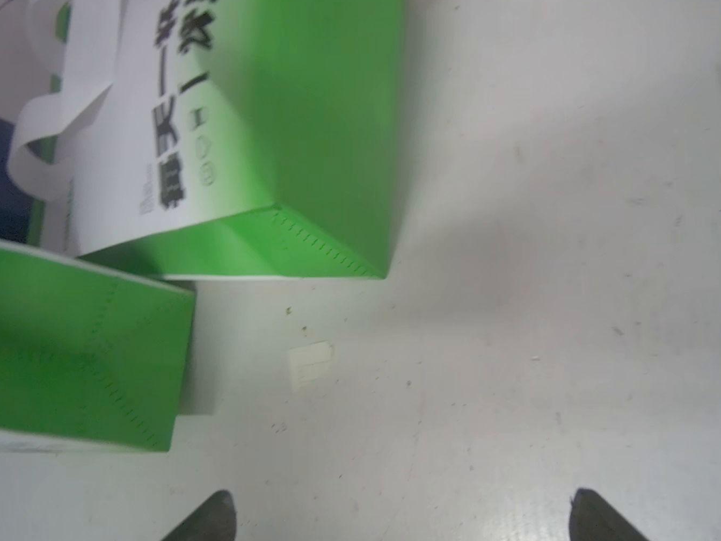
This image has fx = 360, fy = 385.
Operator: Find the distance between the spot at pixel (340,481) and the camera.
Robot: roughly 220 millimetres
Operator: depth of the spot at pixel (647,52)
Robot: roughly 186 millimetres
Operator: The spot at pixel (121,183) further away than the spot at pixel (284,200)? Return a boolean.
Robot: true
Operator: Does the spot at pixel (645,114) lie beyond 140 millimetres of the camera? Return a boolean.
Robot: true
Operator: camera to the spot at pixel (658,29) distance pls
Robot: roughly 185 millimetres
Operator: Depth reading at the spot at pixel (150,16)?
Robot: roughly 186 millimetres
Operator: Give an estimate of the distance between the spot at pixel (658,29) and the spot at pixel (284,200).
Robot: roughly 205 millimetres
